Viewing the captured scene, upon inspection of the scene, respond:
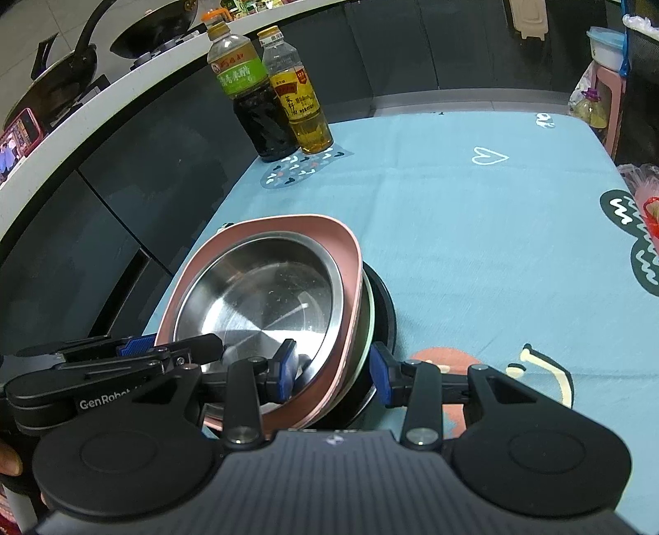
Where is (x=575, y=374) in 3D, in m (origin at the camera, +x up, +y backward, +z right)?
(-0.075, -0.166, 0.181)

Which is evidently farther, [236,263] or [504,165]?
[504,165]

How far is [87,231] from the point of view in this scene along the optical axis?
1.171 feet

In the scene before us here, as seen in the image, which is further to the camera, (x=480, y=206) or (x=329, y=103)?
(x=329, y=103)

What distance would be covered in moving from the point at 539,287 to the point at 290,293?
20.6 cm

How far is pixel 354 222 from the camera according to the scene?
0.340 metres

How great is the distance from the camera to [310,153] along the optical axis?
1.561ft

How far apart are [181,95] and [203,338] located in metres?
0.562

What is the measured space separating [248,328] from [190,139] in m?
0.522

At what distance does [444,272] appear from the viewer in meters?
0.262

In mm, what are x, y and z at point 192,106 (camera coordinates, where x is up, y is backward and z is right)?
(347, -516, -289)

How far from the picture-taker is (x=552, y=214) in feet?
0.834

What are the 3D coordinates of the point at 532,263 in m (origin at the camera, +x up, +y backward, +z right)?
(0.010, -0.234, 0.180)

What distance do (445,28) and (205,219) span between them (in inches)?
59.48

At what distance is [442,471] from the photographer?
45mm

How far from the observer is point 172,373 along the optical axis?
82 millimetres

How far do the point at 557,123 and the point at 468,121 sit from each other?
155mm

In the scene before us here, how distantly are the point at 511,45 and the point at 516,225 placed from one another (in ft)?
5.086

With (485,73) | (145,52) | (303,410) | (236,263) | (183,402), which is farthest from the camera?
(485,73)

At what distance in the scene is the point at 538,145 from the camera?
323 millimetres

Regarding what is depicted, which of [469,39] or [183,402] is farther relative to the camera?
[469,39]

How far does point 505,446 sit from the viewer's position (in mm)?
48

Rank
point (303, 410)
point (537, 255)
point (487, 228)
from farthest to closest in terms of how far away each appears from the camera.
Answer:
point (487, 228), point (537, 255), point (303, 410)
